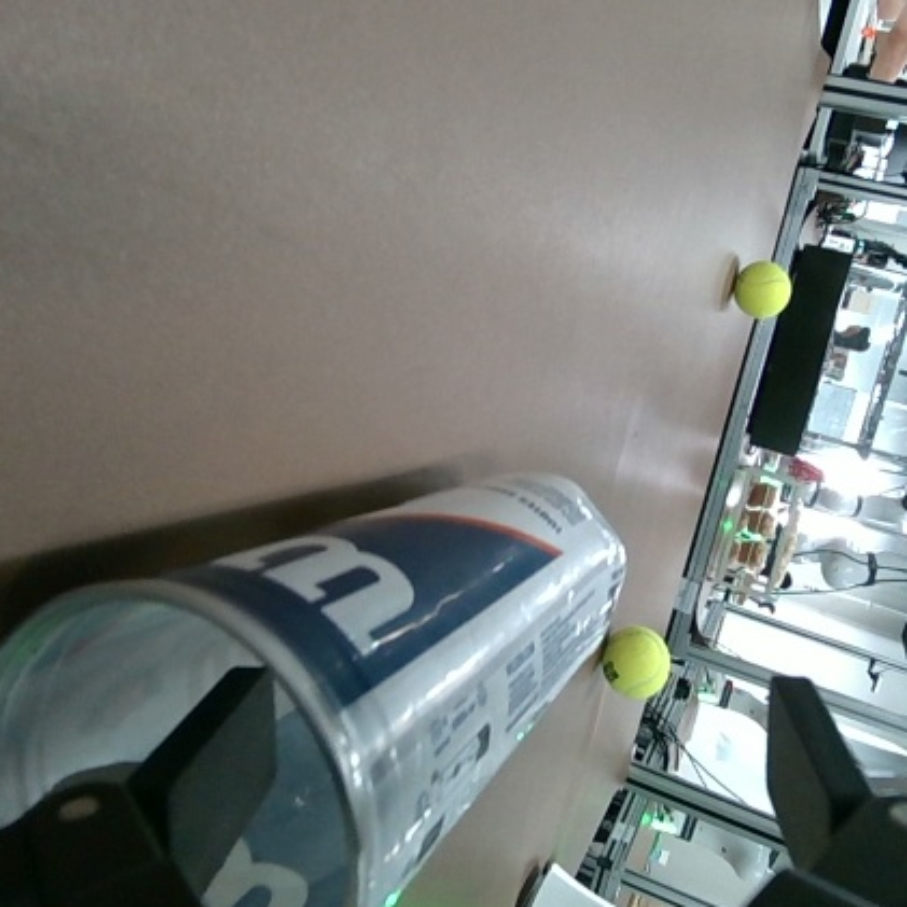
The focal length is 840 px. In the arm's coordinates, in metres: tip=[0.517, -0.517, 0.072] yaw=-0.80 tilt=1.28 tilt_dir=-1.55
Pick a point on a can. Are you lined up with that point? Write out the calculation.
Can: at (419, 632)
Spot straight below the gripper: (438, 689)
Offset right in the picture ≈ 0.008 m, after correcting for the viewing angle (in raw pixels, the point is left of the landing spot)
Offset up in the picture ≈ 0.004 m
Picture right, in the arm's axes = (cos(yaw), sin(yaw)) = (cos(-0.80), sin(-0.80)) = (0.697, -0.717)
Picture up, in the arm's axes = (-sin(yaw), cos(yaw)) = (0.717, 0.697)
Move = offset right × picture right + offset up × picture up = 0.008 × (0.697, -0.717) + 0.004 × (0.717, 0.697) = (0.008, -0.003) m
New position = tip + move = (0.517, -0.517) + (0.008, -0.003) = (0.525, -0.520) m
Distance to move = √(0.008² + (-0.003)²) = 0.009 m
Lined up (within 0.02 m)? 0.009 < 0.02, so yes
